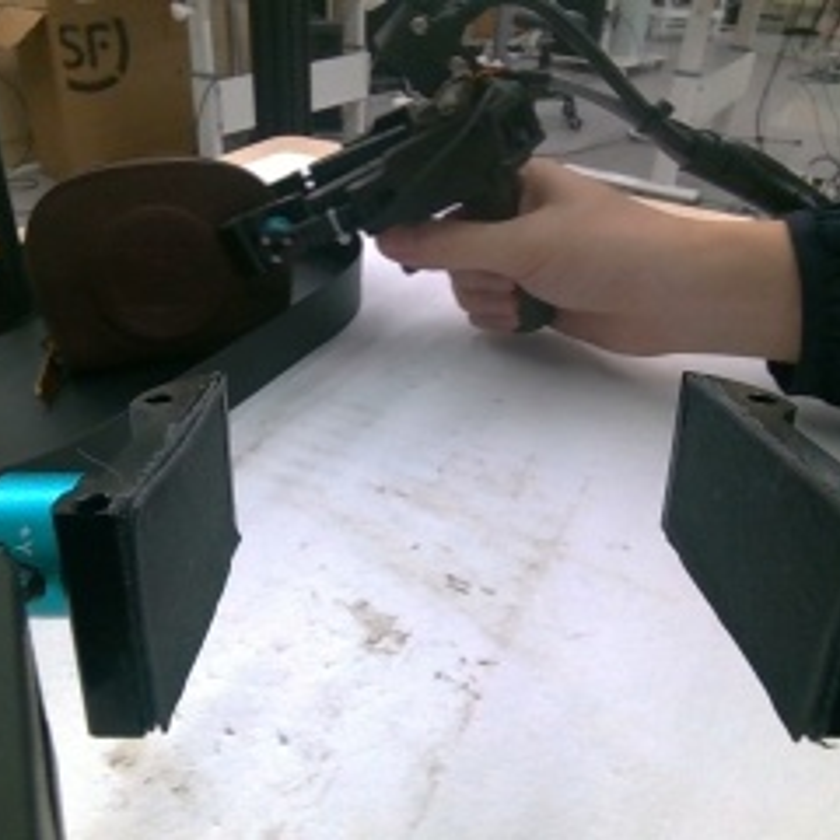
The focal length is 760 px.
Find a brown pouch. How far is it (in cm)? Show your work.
Position in the image: (145, 295)
Opposite edges: (135, 163), (177, 355)
Size in pixels = √((177 − 135)² + (355 − 163)²) = 197 px
True size ≈ 8.2 cm
Depth = focal length × true size / size in pixels = 760 × 8.2 / 197 = 31.6 cm
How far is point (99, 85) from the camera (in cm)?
228.5
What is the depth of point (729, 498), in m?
0.093
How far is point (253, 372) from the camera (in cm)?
32.0
